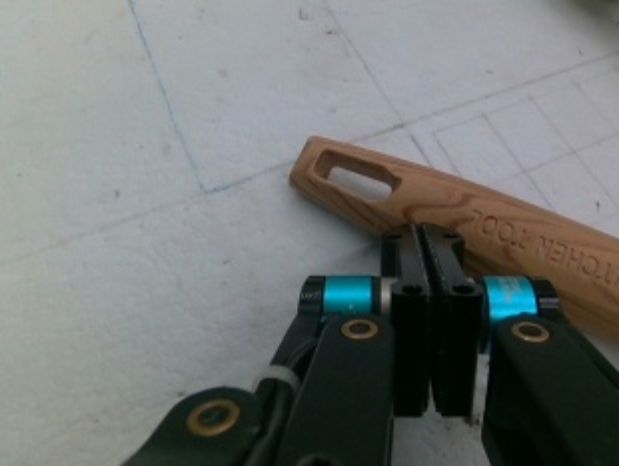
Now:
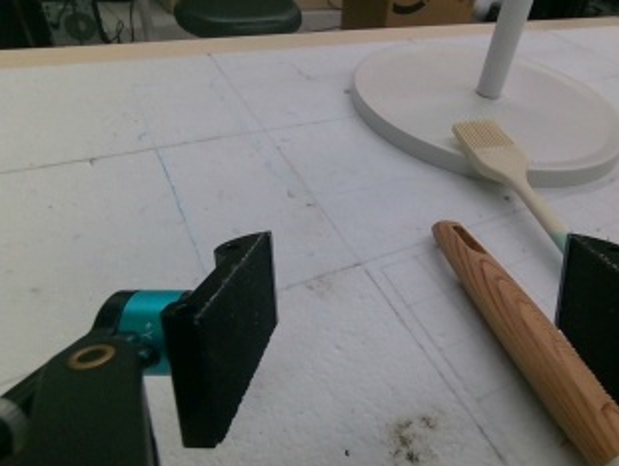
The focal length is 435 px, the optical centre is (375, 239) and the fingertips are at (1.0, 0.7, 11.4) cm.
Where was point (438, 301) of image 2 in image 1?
[516, 184]
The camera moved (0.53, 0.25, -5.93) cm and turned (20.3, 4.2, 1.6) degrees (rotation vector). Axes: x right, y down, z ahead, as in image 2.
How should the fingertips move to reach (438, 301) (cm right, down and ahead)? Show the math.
Match in image 1: (516, 184)
Lens distortion: small
Without the rotation = (516, 184) rotated by (-20.3, -4.2, -1.6) degrees = (484, 336)
Shift in x = 484 - 438 = 46 px
Pixels from centre = 484 - 375 = 109 px
Depth = (focal length · move right - pixels from centre · move ahead) / shift = (435 · 0.53 - 109 · (-5.93)) / 46 = (230.55 - (-646.37)) / 46 = 876.92 / 46 = 19.1 cm
Right of the camera = (x - centre x) · depth / focal length = (438 - 375) · 19.1 / 435 = 2.8 cm
Down from the camera = (y - centre y) · depth / focal length = (301 - 239) · 19.1 / 435 = 2.7 cm
From the fingertips = (right, down, depth) - fingertips = (2.8, 2.7, 19.1) - (1.0, 0.7, 11.4) = (1.8, 2.0, 7.7) cm
Between the fingers? no
